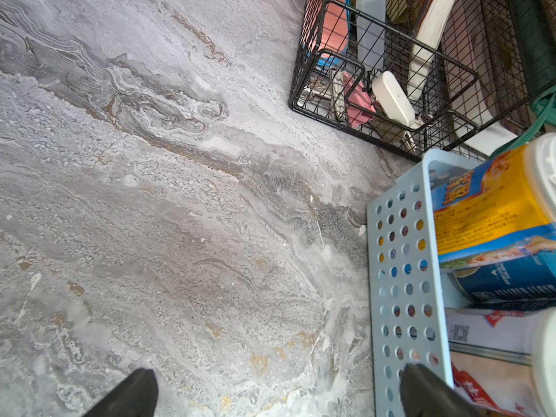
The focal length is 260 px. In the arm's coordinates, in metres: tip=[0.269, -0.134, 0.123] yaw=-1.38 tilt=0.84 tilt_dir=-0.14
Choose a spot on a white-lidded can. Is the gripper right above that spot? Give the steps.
White-lidded can: at (537, 366)
Where the gripper would land: (228, 346)
Gap right in the image ~ 0.136 m
Gap up in the image ~ -0.004 m
Image right, in the arm's axes = (cos(yaw), sin(yaw)) = (cos(-1.38), sin(-1.38)) = (0.190, -0.982)
Image up, in the arm's axes = (-sin(yaw), cos(yaw)) = (0.982, 0.190)
Move = gap right * image right + gap up * image up = 0.136 * (0.190, -0.982) + (-0.004) * (0.982, 0.190) = (0.022, -0.134) m
New position = tip + move = (0.269, -0.134) + (0.022, -0.134) = (0.291, -0.268) m
Length of the move = sqrt(0.022**2 + (-0.134)**2) = 0.136 m
Lined up (within 0.02 m)? 0.136 >= 0.02, so no
